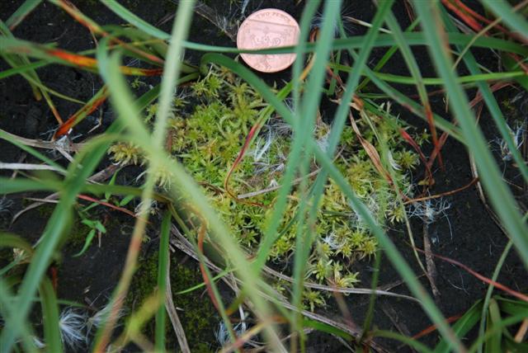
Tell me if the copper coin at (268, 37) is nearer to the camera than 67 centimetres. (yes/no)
yes

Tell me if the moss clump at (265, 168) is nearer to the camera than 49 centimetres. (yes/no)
yes

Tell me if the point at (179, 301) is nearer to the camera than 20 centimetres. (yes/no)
no

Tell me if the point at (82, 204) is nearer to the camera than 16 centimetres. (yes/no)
no

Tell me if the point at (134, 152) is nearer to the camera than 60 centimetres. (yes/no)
yes

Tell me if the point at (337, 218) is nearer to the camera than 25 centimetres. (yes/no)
no

